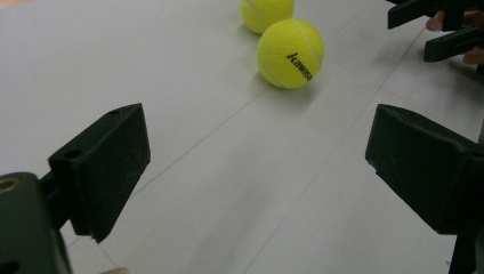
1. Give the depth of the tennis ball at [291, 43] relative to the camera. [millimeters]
Maybe 218 millimeters.
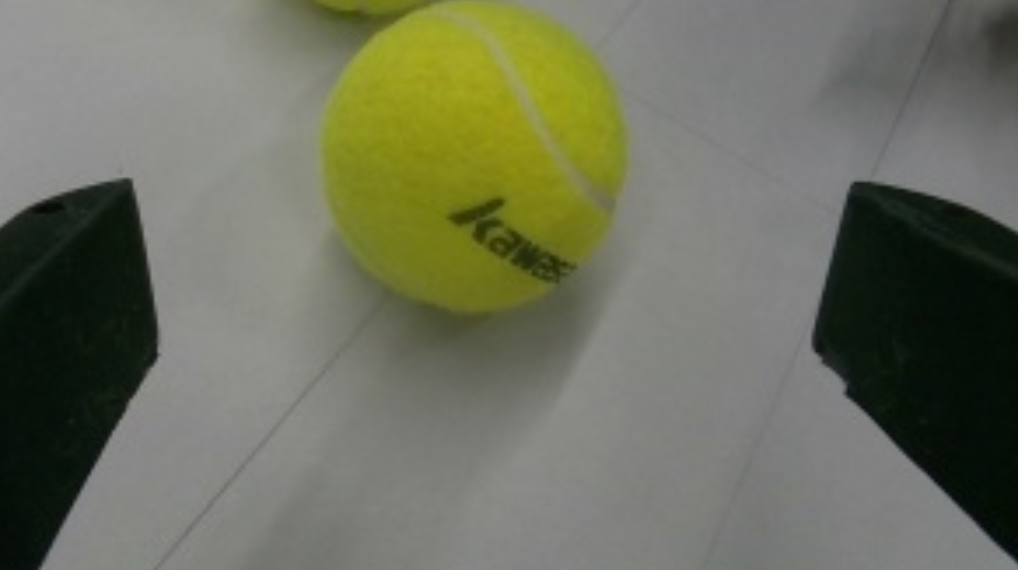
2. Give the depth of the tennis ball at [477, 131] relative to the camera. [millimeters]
Maybe 137 millimeters.
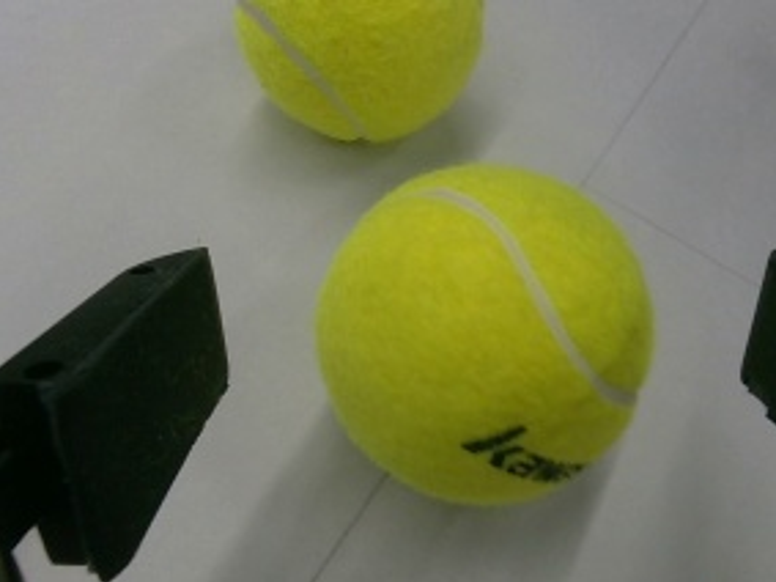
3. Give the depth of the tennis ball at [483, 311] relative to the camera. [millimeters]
Maybe 91 millimeters.
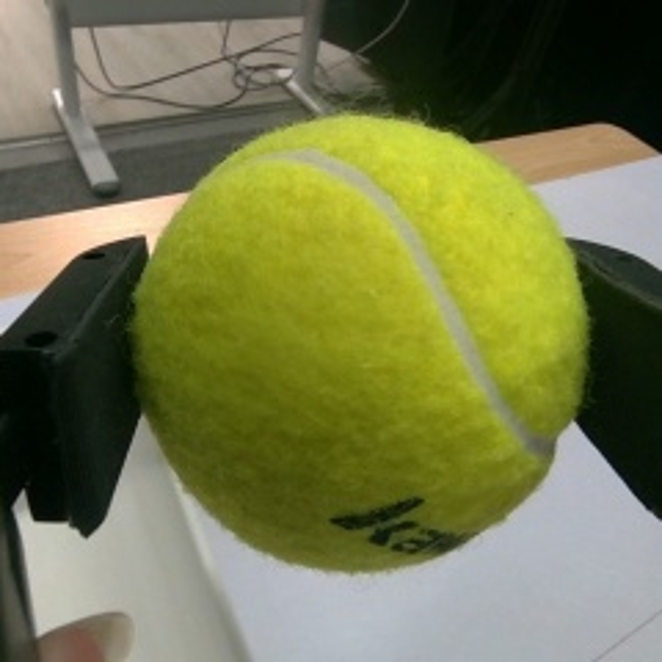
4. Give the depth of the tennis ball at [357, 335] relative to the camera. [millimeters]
Maybe 72 millimeters.
